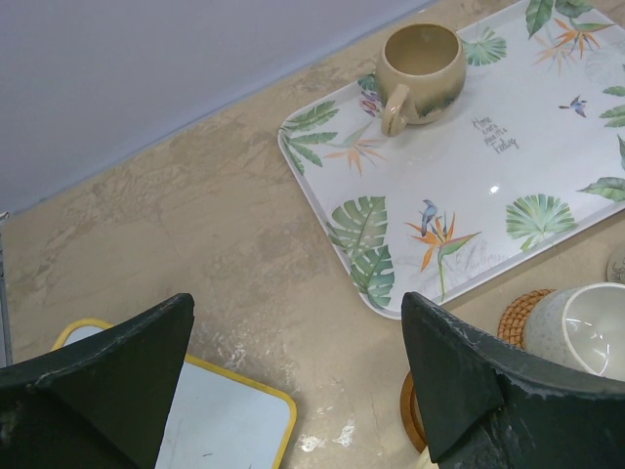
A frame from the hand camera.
Question: Ignore everything else; how wide is the tan cup at (422,63)?
Answer: Around 0.094 m, I'd say.

Question: Work out how far the leaf-print tray at (428,210) is from the tan cup at (422,63).
Answer: Looks like 0.182 m.

